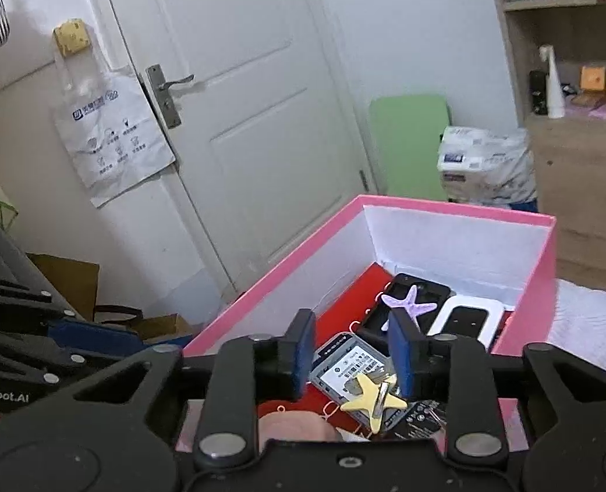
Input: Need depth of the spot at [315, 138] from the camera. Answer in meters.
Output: 1.588
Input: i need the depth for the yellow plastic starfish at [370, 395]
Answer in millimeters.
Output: 312
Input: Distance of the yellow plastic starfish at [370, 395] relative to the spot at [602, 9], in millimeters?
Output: 1116
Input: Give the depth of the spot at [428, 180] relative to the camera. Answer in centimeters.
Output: 156.9
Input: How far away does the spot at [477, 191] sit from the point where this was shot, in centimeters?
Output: 126.7
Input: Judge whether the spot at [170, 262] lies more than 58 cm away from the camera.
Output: yes
